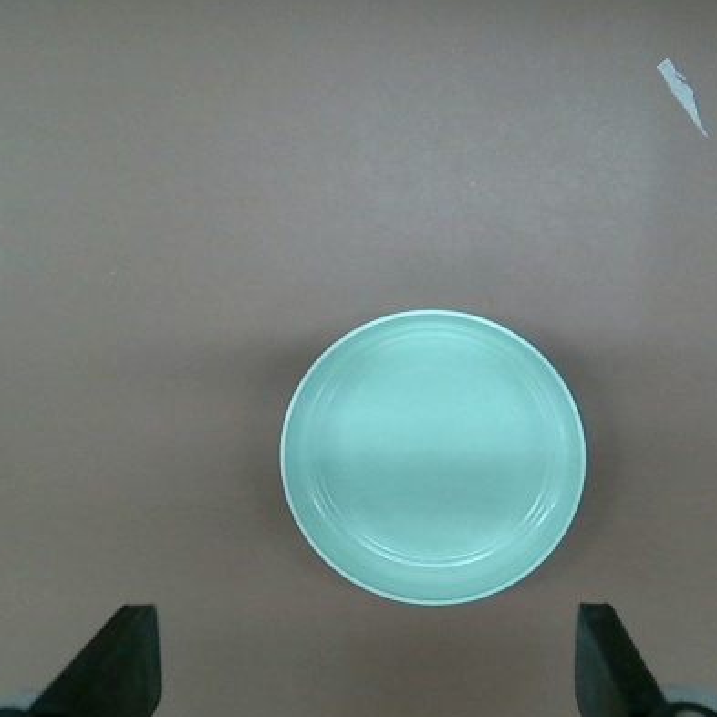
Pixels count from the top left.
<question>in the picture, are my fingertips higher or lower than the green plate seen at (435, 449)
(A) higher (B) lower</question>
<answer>(B) lower</answer>
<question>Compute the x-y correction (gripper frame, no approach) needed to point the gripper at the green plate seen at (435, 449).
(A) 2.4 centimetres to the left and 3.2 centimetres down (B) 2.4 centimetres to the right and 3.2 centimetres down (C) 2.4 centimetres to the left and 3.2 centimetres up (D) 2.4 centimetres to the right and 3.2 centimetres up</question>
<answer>(B) 2.4 centimetres to the right and 3.2 centimetres down</answer>
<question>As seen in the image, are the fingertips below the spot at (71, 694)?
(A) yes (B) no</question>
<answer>(B) no</answer>
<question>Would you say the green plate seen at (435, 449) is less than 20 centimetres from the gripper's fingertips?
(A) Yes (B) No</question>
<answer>(B) No</answer>
